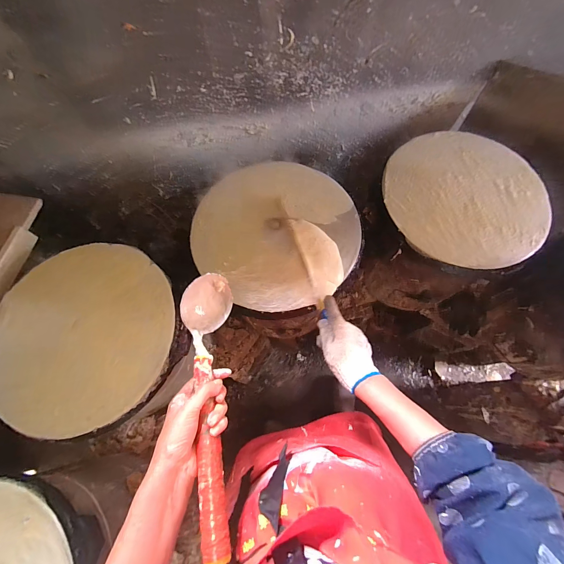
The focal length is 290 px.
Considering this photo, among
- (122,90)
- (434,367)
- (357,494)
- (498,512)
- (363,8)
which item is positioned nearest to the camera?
(498,512)

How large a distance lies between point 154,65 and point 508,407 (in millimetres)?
1460

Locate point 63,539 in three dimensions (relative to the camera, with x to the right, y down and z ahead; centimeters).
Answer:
(-35.1, 41.4, 48.6)

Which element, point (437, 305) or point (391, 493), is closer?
point (391, 493)

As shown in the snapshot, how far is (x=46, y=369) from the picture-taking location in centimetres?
67.7

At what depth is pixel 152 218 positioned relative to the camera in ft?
3.712

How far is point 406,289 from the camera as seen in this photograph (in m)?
0.861

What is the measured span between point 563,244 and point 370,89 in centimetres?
61.9

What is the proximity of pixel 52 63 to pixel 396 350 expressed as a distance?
161.1 centimetres

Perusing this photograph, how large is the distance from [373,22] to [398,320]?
1.217 m

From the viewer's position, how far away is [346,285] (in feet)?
3.305

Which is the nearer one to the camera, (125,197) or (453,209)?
(453,209)

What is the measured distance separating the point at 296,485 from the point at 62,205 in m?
1.093

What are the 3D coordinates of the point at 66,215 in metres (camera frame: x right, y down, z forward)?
(-0.750, -0.233, 1.033)

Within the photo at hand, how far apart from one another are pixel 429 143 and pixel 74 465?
3.924 ft

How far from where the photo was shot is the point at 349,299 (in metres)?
1.034

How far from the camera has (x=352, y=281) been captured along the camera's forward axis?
99.9 centimetres

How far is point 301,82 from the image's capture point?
0.701 meters

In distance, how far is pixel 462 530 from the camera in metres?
0.327

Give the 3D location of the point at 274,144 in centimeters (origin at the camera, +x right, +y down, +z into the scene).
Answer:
(-2.2, -41.3, 86.6)

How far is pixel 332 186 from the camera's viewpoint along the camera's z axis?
701 millimetres

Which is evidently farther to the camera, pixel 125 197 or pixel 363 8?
pixel 125 197

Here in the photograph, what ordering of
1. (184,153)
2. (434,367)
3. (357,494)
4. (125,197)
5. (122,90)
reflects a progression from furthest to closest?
(434,367)
(125,197)
(184,153)
(122,90)
(357,494)
